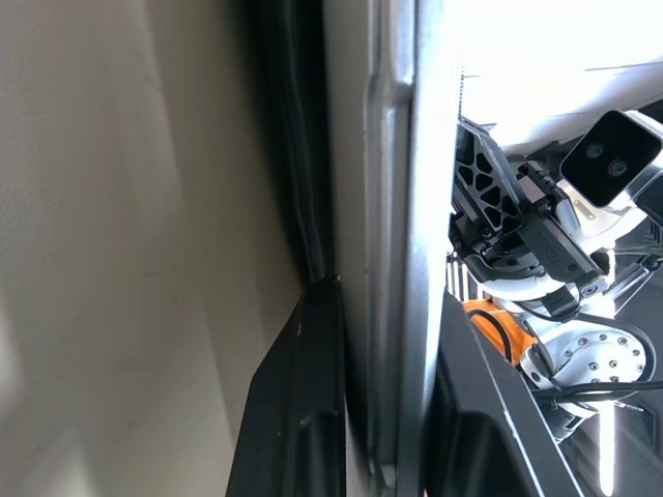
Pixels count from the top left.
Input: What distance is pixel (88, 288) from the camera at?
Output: It's about 6.9 centimeters away.
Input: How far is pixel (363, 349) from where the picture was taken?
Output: 6.3 centimeters, roughly.
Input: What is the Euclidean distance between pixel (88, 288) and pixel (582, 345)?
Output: That's roughly 30.2 centimeters.
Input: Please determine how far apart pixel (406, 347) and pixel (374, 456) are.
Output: approx 2.3 centimeters
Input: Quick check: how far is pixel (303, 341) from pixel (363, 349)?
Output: Around 1.1 centimeters.
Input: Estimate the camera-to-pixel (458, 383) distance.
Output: The camera is 6.0 centimeters from pixel (458, 383).
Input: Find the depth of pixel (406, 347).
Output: 5.8 centimeters.
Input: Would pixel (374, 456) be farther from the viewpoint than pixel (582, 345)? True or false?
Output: False.
